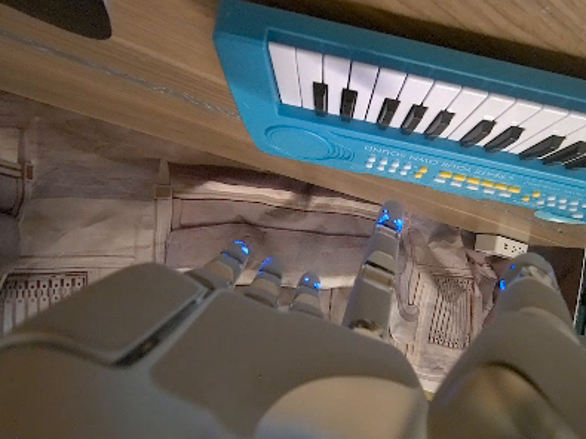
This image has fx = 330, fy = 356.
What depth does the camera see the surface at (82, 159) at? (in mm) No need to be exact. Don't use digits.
Five hundred eighty-two millimetres

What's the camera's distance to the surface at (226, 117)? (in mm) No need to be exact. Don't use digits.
Four hundred thirty-eight millimetres

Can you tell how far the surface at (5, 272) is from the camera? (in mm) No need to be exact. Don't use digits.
Five hundred thirty-nine millimetres

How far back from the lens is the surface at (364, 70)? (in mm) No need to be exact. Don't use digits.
One hundred ninety-three millimetres

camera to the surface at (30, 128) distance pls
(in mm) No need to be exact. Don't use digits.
Five hundred seventy-four millimetres

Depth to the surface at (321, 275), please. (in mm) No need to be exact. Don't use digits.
Seven hundred sixty-two millimetres

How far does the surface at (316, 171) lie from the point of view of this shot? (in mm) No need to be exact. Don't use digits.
Six hundred seven millimetres

